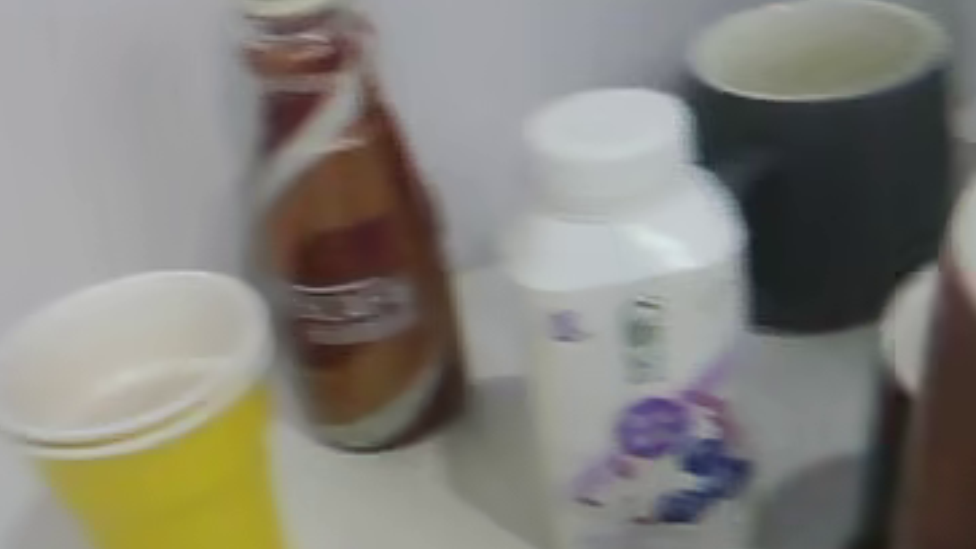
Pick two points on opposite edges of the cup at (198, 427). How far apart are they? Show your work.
True span ≈ 5.8 cm
Edges: (77, 513), (268, 378)
Apparent span = sqrt((268 - 77)^2 + (513 - 378)^2) = 234 px
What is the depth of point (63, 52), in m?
0.413
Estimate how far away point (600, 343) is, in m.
0.319
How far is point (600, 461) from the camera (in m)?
0.340
